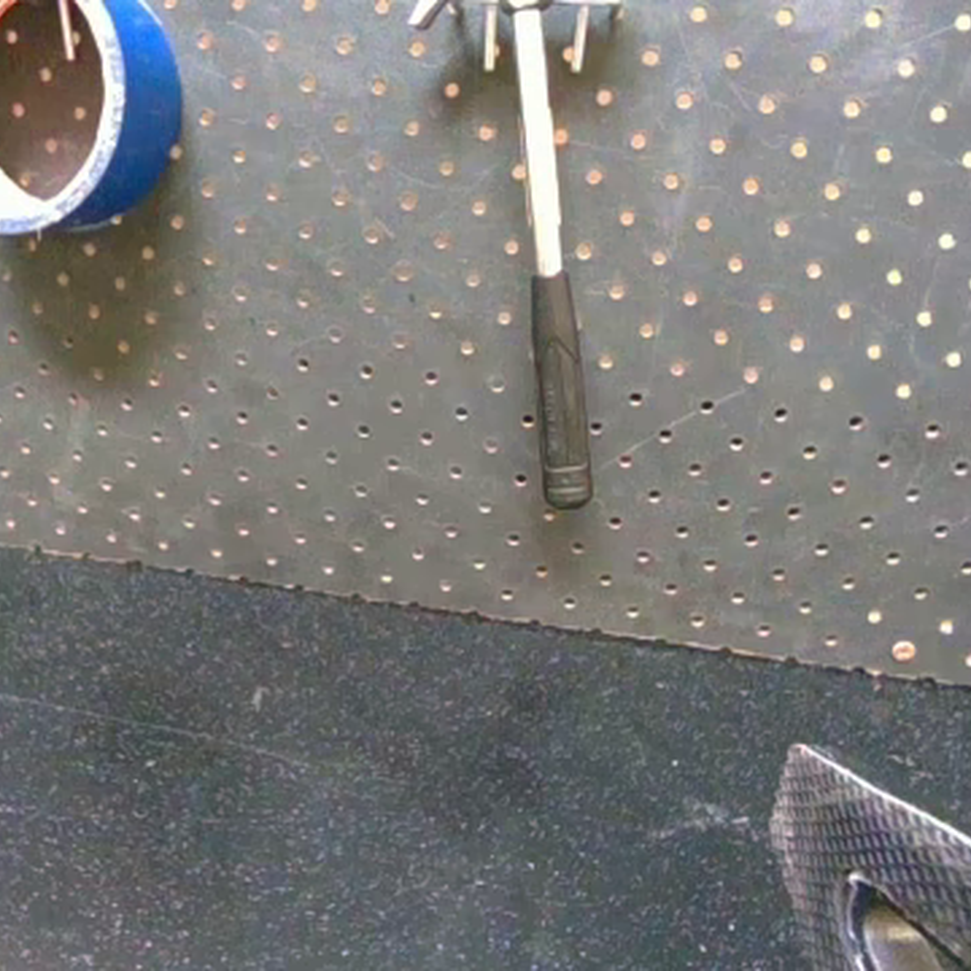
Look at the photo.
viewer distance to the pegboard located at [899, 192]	28.5 cm
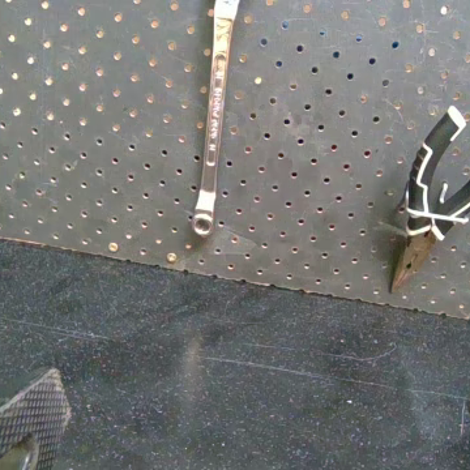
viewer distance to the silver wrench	28.1 cm
